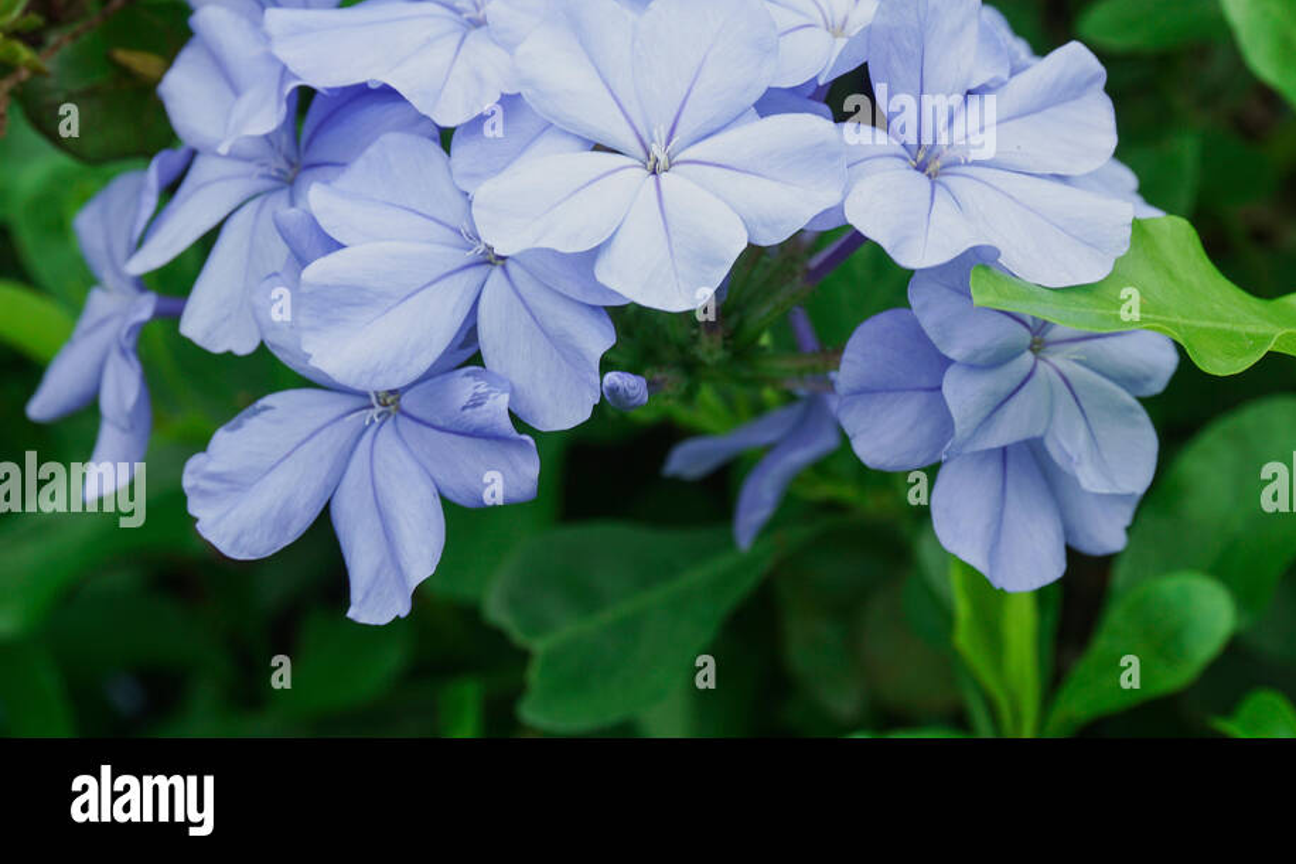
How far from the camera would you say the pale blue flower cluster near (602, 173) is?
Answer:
0.18 meters.
